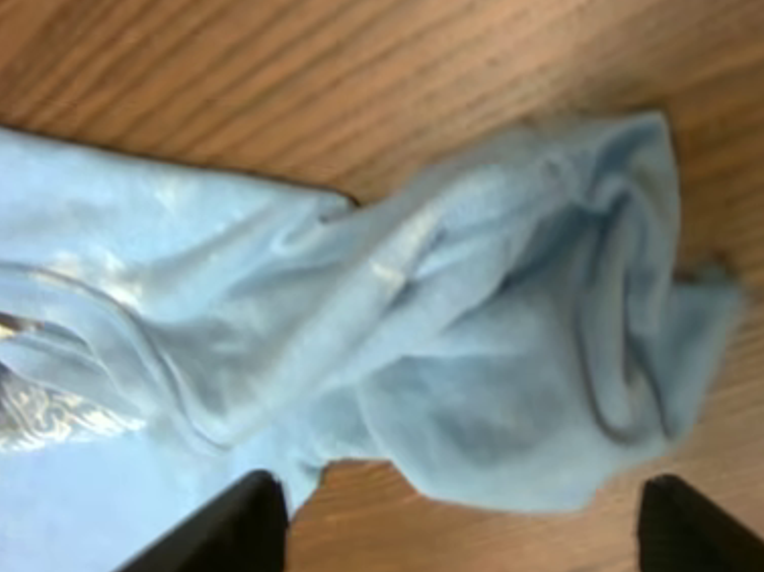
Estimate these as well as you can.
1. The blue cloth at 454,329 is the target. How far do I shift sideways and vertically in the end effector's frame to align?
left by 0.3 centimetres, down by 4.0 centimetres
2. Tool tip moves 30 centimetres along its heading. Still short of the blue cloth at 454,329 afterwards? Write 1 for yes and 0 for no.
0
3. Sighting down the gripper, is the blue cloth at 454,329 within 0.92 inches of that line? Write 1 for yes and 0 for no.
0
